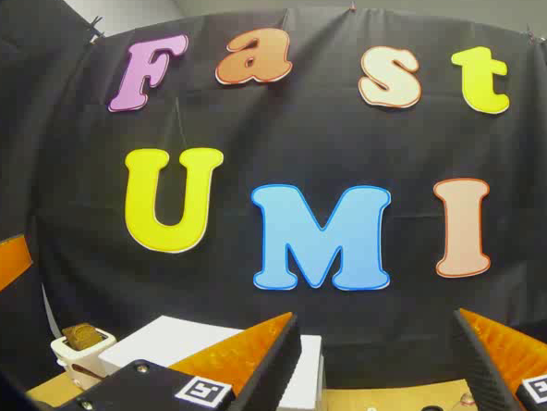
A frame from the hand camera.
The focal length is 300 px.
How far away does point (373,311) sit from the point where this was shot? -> 63.1 cm
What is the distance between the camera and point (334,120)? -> 68.9 cm
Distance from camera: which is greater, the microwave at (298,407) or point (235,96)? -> point (235,96)
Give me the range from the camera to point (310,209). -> 67.8 cm
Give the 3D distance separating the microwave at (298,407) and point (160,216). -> 59.2 cm
